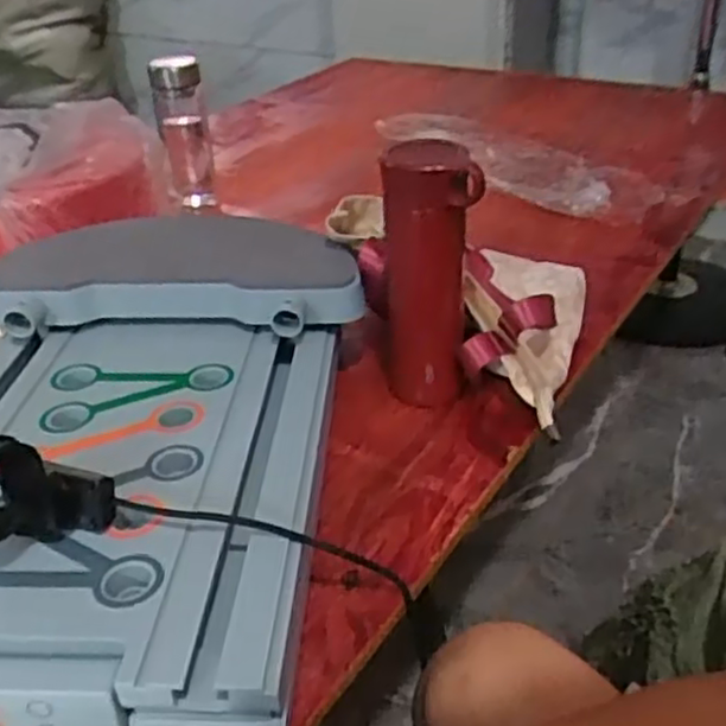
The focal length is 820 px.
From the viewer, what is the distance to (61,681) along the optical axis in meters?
0.423

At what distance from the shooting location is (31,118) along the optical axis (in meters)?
1.116

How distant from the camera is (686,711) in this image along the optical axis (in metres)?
0.409

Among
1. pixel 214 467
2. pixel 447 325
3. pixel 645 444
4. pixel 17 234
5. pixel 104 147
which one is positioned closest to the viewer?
pixel 214 467

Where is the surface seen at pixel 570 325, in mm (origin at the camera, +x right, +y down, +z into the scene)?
(194, -35, 767)

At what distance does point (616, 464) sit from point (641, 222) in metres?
0.630

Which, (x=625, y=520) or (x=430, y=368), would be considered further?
(x=625, y=520)

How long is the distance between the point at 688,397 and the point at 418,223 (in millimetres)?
1305

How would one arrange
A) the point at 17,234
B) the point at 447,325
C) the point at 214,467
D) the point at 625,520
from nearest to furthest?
the point at 214,467
the point at 447,325
the point at 17,234
the point at 625,520

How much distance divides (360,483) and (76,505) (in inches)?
8.80

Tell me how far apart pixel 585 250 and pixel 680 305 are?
45.08 inches

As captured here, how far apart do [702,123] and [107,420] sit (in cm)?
121.2

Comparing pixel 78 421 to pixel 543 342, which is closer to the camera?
pixel 78 421

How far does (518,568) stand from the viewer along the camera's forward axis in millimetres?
1330

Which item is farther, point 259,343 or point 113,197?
point 113,197

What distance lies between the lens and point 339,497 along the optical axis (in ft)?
2.070

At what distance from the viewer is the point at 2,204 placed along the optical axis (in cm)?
88.5

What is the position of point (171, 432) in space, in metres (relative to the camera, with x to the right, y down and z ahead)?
(-0.140, 0.051, 0.599)

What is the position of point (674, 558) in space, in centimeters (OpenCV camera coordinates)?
(50.2, 31.4, 132.2)

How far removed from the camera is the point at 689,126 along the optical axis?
1.399 metres

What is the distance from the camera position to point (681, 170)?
120.1 cm

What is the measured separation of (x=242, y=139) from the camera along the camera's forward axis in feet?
5.344

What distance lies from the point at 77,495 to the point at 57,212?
505mm
